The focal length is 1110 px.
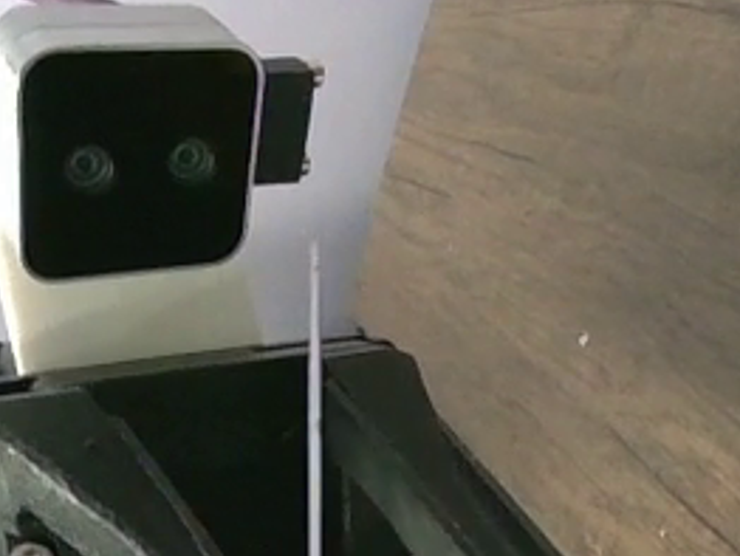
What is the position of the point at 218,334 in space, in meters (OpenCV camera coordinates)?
(-0.030, 0.011, 0.214)

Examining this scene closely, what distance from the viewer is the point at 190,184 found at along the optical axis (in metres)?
0.198

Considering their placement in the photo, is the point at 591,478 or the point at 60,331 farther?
the point at 591,478

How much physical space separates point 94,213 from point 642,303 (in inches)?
8.78

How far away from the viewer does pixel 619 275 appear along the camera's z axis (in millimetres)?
384

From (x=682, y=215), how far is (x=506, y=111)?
15.9cm

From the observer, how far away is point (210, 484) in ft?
0.631

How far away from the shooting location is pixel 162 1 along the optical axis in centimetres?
65.5

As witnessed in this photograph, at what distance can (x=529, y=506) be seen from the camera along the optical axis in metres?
0.405

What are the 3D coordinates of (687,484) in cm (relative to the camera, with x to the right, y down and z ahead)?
(9.2, 6.1, 32.3)

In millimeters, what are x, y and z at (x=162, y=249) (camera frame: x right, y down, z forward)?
(-38, -5, 201)

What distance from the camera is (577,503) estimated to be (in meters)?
0.376

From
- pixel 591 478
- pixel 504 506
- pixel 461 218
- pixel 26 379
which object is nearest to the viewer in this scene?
pixel 26 379

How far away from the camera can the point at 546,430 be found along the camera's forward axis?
40.7 centimetres

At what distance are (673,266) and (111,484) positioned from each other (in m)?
0.241

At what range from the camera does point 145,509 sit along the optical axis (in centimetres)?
15.2

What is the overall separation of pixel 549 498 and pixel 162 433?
0.235 metres

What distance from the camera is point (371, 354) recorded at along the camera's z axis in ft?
0.678

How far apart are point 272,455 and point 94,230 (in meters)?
0.051

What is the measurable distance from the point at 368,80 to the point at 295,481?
1.716 feet

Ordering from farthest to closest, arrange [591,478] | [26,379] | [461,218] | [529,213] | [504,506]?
[461,218] > [529,213] > [504,506] > [591,478] > [26,379]

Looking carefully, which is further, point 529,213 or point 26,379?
point 529,213
